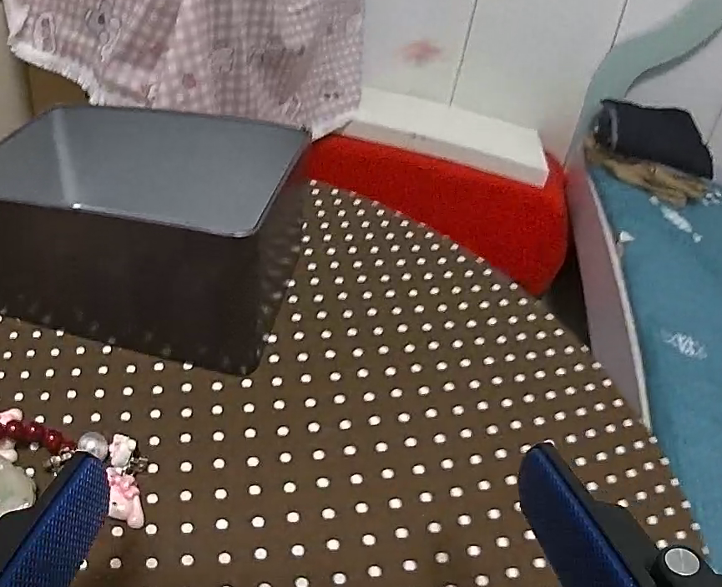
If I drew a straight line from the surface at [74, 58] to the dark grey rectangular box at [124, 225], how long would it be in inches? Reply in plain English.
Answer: They're about 33.3 inches apart.
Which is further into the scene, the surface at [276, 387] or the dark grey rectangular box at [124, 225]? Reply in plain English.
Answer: the surface at [276, 387]
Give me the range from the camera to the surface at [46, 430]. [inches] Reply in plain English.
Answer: 6.6 inches.
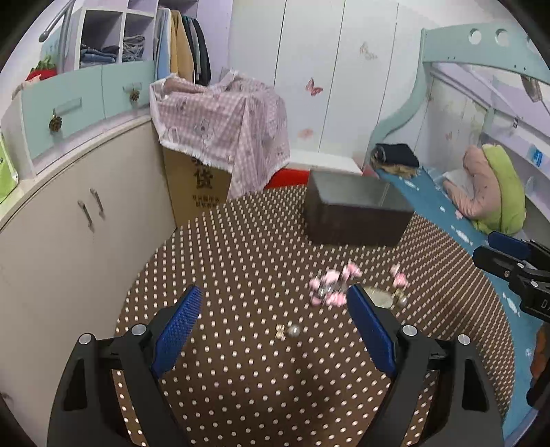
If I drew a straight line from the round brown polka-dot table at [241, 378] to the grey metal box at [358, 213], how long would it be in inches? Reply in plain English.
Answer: They're about 8.7 inches apart.
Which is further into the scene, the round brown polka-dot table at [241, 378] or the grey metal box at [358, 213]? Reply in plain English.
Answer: the grey metal box
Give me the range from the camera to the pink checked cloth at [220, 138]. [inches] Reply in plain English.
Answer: 29.8 inches.
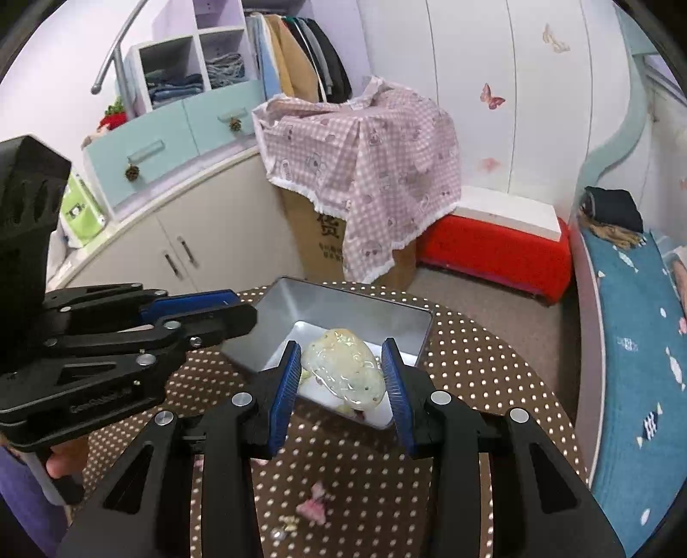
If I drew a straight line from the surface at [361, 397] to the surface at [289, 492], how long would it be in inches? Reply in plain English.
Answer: They're about 5.1 inches apart.
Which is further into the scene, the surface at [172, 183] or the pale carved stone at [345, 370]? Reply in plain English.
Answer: the surface at [172, 183]
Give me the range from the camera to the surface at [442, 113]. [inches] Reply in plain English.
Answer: 36.3 inches.
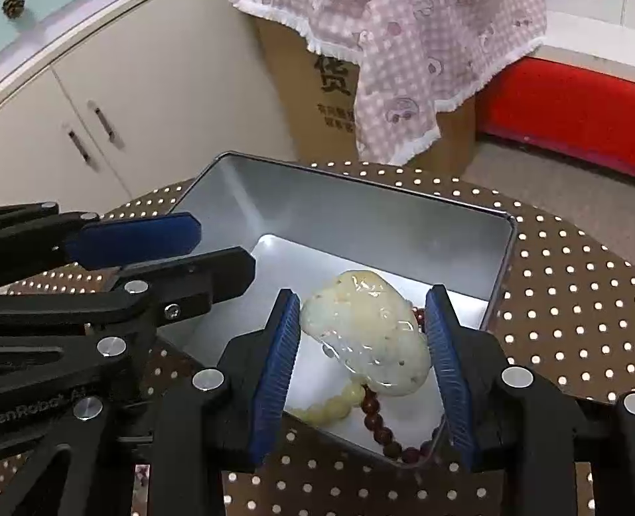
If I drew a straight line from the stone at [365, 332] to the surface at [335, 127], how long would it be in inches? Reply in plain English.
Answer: They're about 38.4 inches apart.
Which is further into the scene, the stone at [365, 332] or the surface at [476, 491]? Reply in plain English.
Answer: the surface at [476, 491]
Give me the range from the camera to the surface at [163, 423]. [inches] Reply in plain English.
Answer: 2.7 inches.
